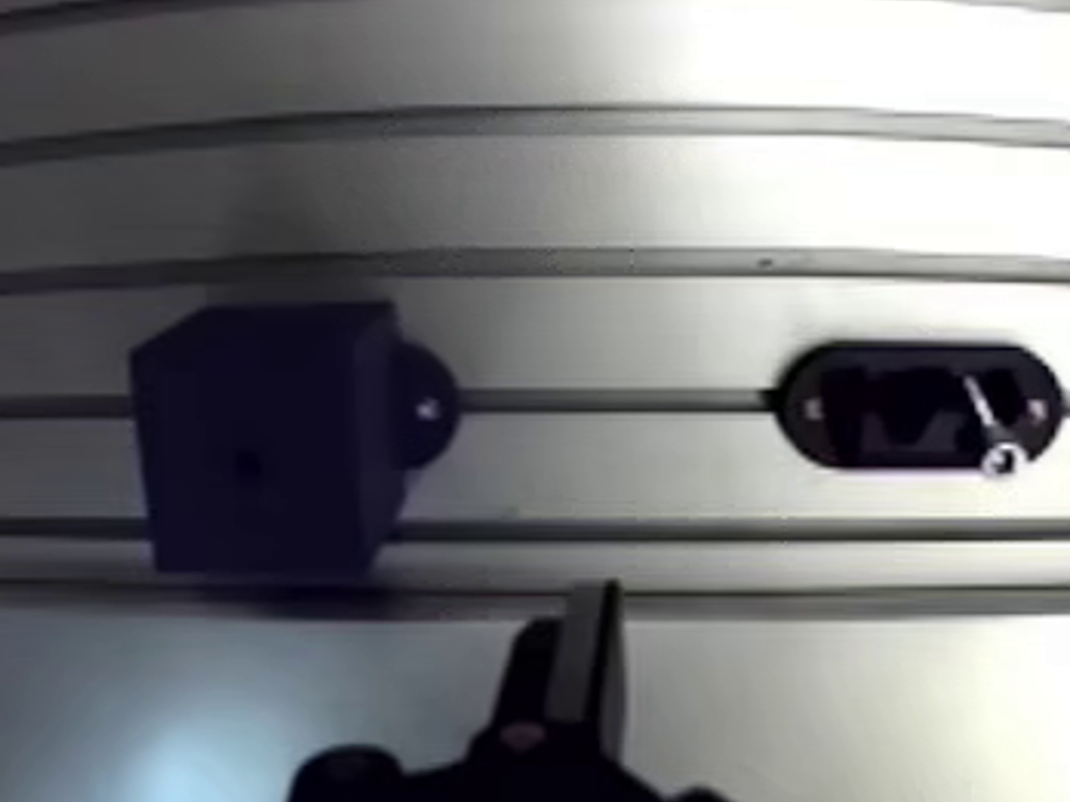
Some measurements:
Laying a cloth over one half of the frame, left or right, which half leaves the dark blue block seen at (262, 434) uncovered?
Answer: right
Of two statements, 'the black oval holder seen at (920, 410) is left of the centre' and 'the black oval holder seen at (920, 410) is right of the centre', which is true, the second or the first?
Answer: the second
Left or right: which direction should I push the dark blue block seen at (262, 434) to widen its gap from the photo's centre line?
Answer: left
